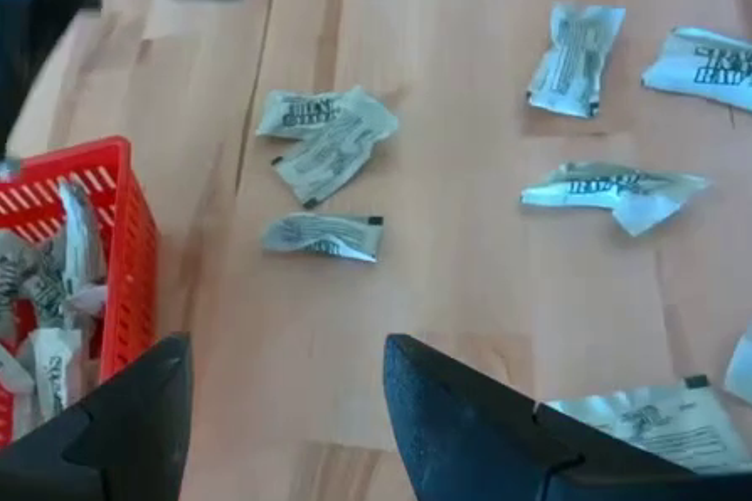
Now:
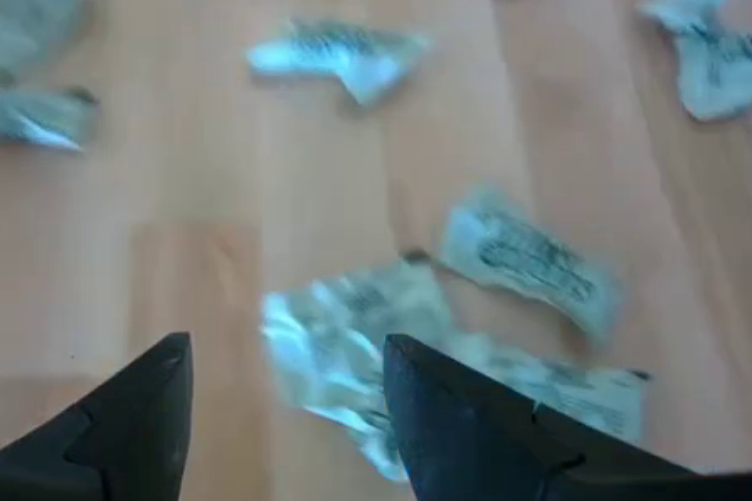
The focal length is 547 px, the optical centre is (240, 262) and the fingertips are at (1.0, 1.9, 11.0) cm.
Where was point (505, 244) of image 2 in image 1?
out of view
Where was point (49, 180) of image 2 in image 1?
[349, 287]
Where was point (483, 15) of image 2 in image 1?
out of view
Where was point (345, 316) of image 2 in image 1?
[624, 430]
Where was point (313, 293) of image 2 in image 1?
[590, 404]
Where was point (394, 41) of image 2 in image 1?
[667, 178]
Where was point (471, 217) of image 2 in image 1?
out of view
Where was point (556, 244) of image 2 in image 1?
out of view
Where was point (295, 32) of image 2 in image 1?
[563, 170]
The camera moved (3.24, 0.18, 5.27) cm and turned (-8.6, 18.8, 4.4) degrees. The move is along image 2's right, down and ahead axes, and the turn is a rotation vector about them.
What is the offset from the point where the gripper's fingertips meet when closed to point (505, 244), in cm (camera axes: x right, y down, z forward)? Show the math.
In image 1: out of view, so can't triangulate
Estimated depth ≈ 16.4 cm
Right of the camera = (x − centre x) × depth / focal length = (505 − 240) × 16.4 / 547 = 7.9 cm
Down from the camera = (y − centre y) × depth / focal length = (244 − 262) × 16.4 / 547 = -0.5 cm
From the fingertips = (right, down, depth) − fingertips = (7.9, -0.5, 16.4) − (1.0, 1.9, 11.0) = (6.9, -2.4, 5.4) cm
Between the fingers? no
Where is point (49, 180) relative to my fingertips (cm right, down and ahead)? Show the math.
In image 1: (349, 287)
Lens distortion: small
With the camera's turn undone = (349, 287) rotated by (8.6, -18.8, -4.4) degrees = (166, 203)
Parallax in x = 166 − 49 = 117 px
Pixels from centre = 166 − 240 = -74 px
Depth = (focal length × move right − pixels from centre × move ahead) / parallax = (547 × 3.24 − (-74) × 5.27) / 117 = (1772.28 − (-389.98)) / 117 = 2162.26 / 117 = 18.5 cm
Right of the camera = (x − centre x) × depth / focal length = (49 − 240) × 18.5 / 547 = -6.5 cm
Down from the camera = (y − centre y) × depth / focal length = (180 − 262) × 18.5 / 547 = -2.8 cm
From the fingertips = (right, down, depth) − fingertips = (-6.5, -2.8, 18.5) − (1.0, 1.9, 11.0) = (-7.5, -4.7, 7.5) cm
Between the fingers? no
